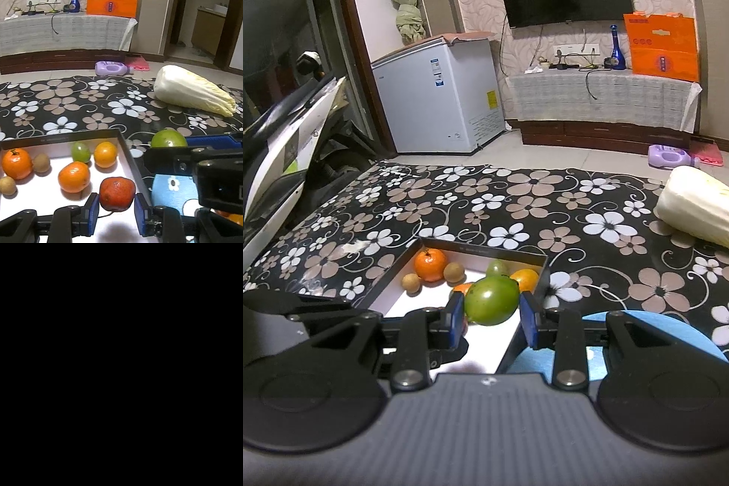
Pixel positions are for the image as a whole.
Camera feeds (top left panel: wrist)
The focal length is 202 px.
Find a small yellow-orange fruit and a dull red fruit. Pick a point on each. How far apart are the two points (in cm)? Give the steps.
Small yellow-orange fruit: pixel (105, 154), depth ≈ 26.4 cm
Dull red fruit: pixel (117, 193), depth ≈ 14.8 cm
Gap across the image ≈ 3.1 cm
Depth gap = 26.4 - 14.8 = 11.6 cm
Total distance = √(gap across the image² + depth gap²) = √(3.1² + 11.6²) = 12.0 cm
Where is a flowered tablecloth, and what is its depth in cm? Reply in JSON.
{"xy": [53, 103], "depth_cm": 40.1}
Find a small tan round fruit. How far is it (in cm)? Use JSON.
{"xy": [7, 185], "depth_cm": 22.0}
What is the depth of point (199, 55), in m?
2.700
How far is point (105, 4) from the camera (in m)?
1.321
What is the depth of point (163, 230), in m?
0.080
